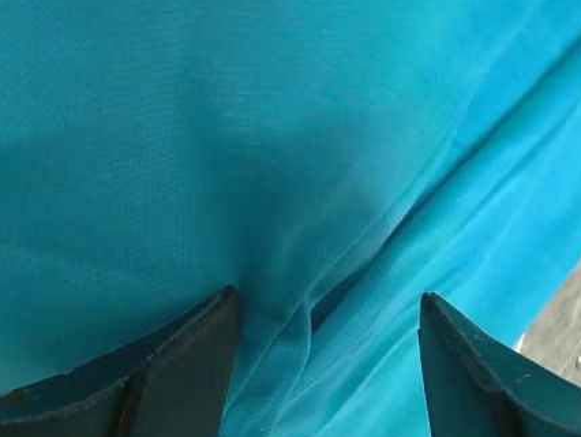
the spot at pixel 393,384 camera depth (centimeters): 20.4
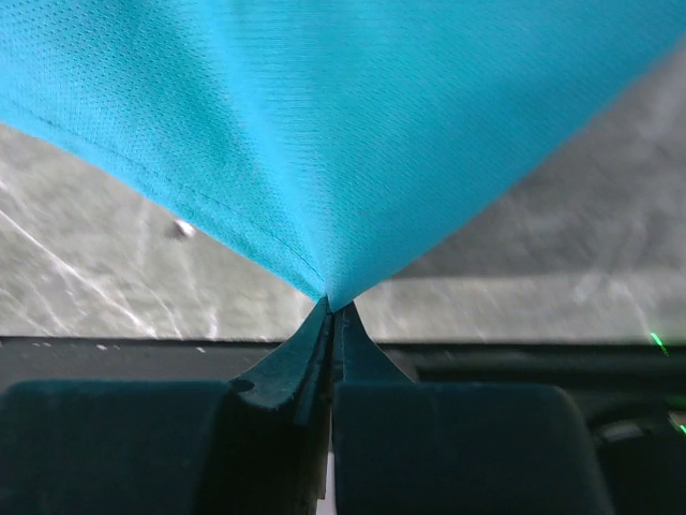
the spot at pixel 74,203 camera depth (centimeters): 16.9
